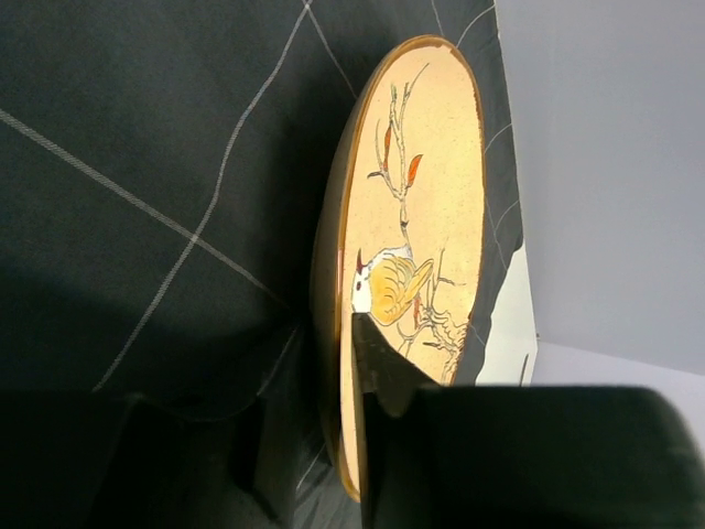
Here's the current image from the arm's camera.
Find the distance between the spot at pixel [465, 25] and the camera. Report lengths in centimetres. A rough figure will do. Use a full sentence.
The range from the camera to the spot at pixel [465, 25] is 26 centimetres.
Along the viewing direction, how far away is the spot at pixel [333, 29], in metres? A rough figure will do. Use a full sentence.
The depth of the spot at pixel [333, 29] is 0.15 metres.
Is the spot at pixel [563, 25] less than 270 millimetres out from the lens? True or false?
False.
